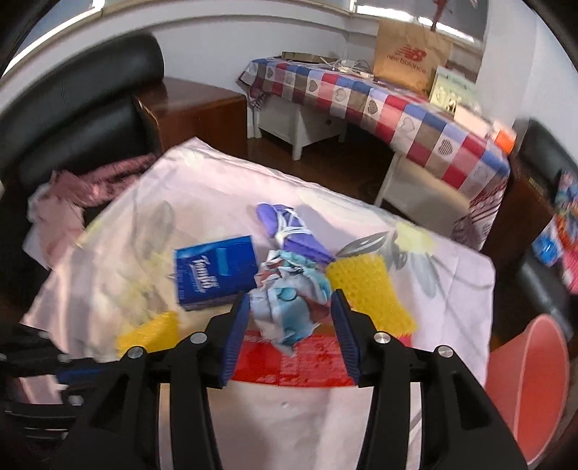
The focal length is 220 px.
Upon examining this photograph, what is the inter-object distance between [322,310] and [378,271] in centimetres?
7.6

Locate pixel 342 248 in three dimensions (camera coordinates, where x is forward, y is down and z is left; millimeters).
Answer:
(229, 10, -55)

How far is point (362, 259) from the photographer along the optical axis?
0.19 m

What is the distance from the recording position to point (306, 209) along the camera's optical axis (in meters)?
0.25

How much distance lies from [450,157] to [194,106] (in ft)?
2.43

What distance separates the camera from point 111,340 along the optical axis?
0.14 m

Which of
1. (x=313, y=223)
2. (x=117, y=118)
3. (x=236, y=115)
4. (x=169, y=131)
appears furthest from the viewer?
(x=117, y=118)

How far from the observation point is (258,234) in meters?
0.24

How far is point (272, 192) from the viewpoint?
0.873ft

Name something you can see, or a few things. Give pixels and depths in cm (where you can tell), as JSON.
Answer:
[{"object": "crumpled printed wrapper", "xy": [289, 307], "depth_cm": 12.5}, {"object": "red box", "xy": [288, 360], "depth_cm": 13.9}, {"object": "black chair", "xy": [72, 109]}, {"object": "red bucket", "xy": [527, 391]}]

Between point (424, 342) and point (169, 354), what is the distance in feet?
0.68

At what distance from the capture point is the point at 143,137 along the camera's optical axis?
1.936 ft

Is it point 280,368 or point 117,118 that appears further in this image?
point 117,118

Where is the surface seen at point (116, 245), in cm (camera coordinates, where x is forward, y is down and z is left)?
(20.9, 0.8, 21.1)

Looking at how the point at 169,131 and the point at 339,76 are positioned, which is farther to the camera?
the point at 339,76

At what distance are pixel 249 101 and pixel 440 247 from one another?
1.32 m

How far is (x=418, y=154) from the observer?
2.119ft

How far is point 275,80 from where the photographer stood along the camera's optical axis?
36.13 inches
